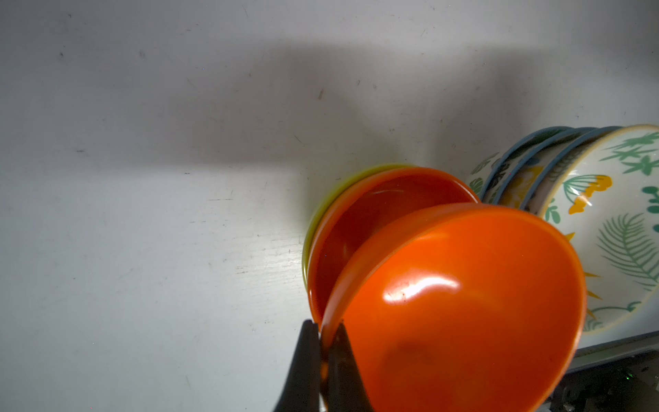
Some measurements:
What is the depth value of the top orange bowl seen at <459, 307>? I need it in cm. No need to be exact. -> Approx. 13 centimetres
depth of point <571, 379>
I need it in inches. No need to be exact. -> Approx. 12 inches
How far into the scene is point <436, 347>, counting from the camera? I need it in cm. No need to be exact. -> Approx. 13 centimetres
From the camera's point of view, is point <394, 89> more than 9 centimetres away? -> Yes
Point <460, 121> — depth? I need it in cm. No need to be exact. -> Approx. 20 centimetres
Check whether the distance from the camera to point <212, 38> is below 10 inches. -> Yes
